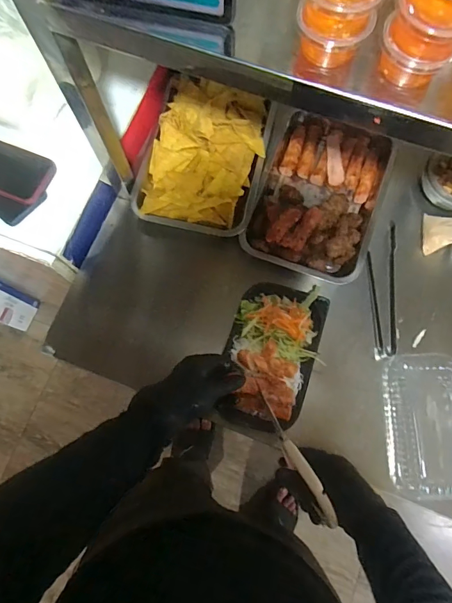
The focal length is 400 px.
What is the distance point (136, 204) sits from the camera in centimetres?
68.3

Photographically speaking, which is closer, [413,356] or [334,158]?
[413,356]

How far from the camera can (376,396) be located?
24.61 inches

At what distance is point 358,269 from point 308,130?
0.272 meters

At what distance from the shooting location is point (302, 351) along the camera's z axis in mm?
618

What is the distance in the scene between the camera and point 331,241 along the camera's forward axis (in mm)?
656

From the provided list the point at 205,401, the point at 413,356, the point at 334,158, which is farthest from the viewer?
the point at 334,158

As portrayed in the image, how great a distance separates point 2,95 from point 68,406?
122.0 cm

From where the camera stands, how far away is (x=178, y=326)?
3.903 feet

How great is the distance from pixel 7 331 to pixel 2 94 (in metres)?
1.144

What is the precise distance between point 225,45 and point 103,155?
324 mm

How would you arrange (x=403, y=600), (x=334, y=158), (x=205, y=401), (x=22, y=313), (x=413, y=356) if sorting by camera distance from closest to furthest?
1. (x=403, y=600)
2. (x=205, y=401)
3. (x=413, y=356)
4. (x=334, y=158)
5. (x=22, y=313)

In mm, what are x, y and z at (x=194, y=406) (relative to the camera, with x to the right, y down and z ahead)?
(-42, 139, 526)

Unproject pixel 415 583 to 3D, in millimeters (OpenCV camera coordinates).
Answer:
(189, 281, 397)

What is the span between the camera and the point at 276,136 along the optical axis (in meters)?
0.719

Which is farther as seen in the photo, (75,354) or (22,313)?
(22,313)

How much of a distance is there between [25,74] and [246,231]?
0.407 meters

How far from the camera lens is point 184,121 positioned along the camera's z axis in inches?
27.67

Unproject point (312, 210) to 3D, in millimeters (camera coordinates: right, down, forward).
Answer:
(141, -148, 651)

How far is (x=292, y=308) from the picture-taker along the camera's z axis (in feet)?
2.074

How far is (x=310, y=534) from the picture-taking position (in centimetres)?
131.5

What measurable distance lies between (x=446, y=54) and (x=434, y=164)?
0.435m

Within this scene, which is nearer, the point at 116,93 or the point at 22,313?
the point at 116,93
